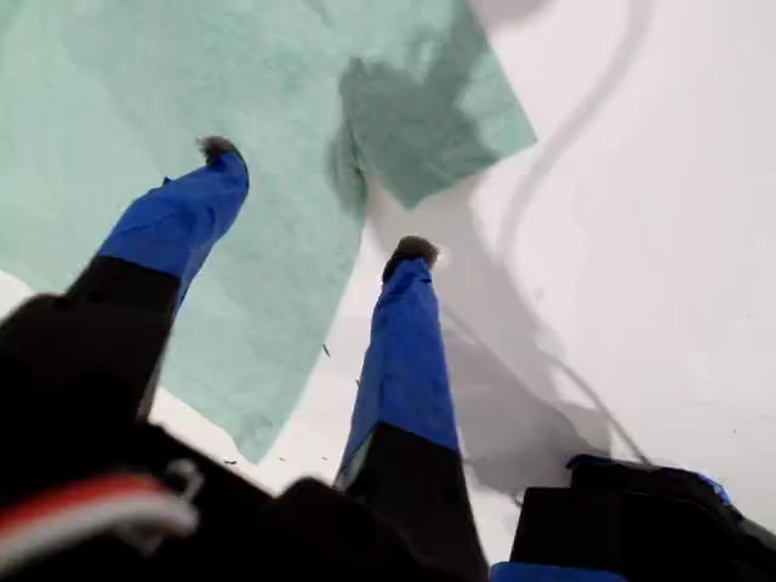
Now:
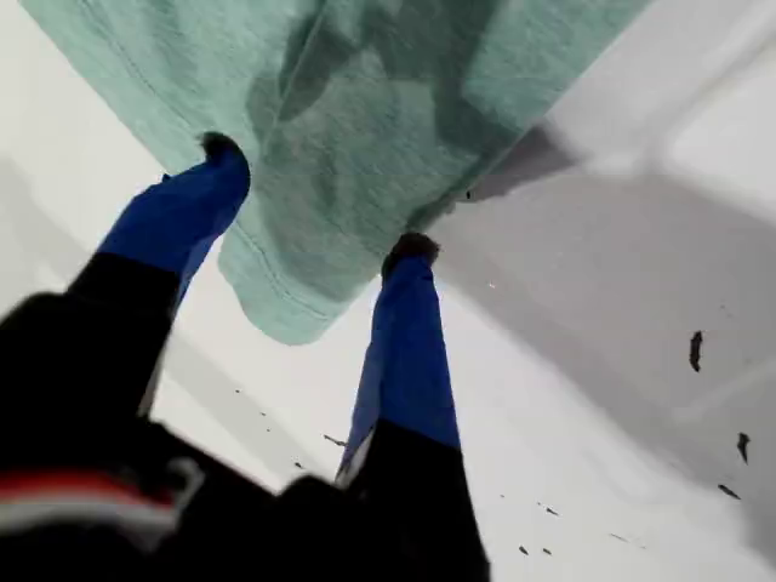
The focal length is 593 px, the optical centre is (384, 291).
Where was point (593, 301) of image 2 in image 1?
[278, 313]
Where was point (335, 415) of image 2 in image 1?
[207, 426]
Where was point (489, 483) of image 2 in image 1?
[283, 435]
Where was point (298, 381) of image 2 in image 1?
[186, 411]
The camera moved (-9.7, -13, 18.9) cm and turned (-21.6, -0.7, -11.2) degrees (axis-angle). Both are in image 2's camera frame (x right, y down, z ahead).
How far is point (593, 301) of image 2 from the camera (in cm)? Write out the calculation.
Same point in image 1: (278, 313)
Lens distortion: small
Without the rotation = (278, 313) rotated by (21.6, 0.7, 11.2) degrees = (299, 60)
Shift in x = 299 − 593 = -294 px
Pixels from centre = 299 − 384 = -85 px
Depth = (focal length × move right − pixels from centre × move ahead) / shift = (593 × (-9.7) − (-85) × 18.9) / (-294) = (-5752.1 − (-1606.5)) / (-294) = -4145.6 / (-294) = 14.1 cm
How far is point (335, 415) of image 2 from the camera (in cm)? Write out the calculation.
Same point in image 1: (207, 426)
Lens distortion: small
Without the rotation = (207, 426) rotated by (21.6, 0.7, 11.2) degrees = (215, 165)
Shift in y = 165 − 415 = -250 px
Pixels from centre = 165 − 291 = -126 px
Depth = (focal length × move down − pixels from centre × move ahead) / shift = (593 × (-13) − (-126) × 18.9) / (-250) = (-7709 − (-2381.4)) / (-250) = -5327.6 / (-250) = 21.3 cm
